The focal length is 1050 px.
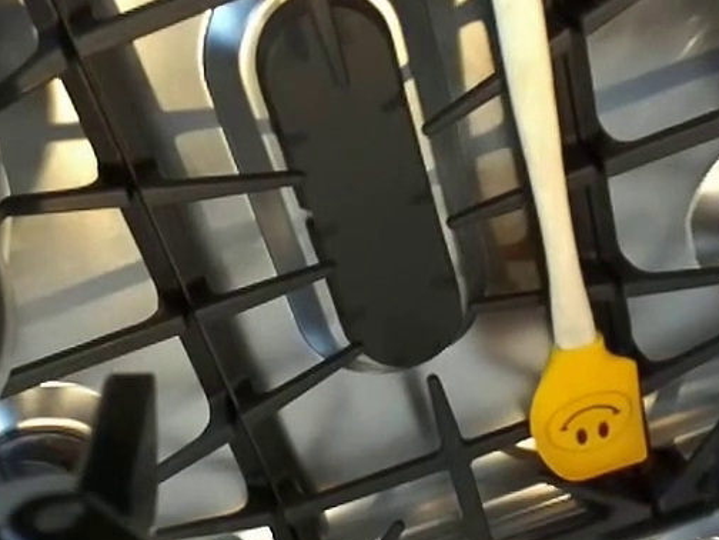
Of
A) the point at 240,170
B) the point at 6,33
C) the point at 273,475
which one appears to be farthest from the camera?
the point at 273,475

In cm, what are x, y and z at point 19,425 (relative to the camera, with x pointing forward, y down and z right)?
(55.7, 8.5, -18.7)

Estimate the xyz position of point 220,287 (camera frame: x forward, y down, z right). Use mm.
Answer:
(545, 9, -74)

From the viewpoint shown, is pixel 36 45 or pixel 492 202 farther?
pixel 492 202

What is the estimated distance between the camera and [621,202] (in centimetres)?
59.5

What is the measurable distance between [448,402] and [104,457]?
51.2cm

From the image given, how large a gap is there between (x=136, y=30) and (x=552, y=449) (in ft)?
1.070

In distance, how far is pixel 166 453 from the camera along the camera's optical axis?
595 mm

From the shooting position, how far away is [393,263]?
1.844 ft

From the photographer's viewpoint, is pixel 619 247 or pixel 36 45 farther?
pixel 619 247

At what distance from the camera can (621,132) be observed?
569 mm

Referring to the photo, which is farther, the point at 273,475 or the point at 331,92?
the point at 273,475

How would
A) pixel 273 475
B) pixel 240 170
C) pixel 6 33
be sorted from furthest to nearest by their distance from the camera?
pixel 273 475, pixel 240 170, pixel 6 33

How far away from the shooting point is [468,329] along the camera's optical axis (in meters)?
0.601

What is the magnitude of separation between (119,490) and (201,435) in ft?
1.483

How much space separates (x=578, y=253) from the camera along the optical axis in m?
0.573

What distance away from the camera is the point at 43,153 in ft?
1.594

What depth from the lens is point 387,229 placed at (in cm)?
55.2

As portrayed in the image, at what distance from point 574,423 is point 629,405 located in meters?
0.031

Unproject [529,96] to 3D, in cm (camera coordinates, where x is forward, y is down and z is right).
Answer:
(48.1, -7.7, 7.4)

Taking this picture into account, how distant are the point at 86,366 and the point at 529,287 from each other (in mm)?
248

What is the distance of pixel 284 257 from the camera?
0.550 m

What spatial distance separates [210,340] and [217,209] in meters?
0.070
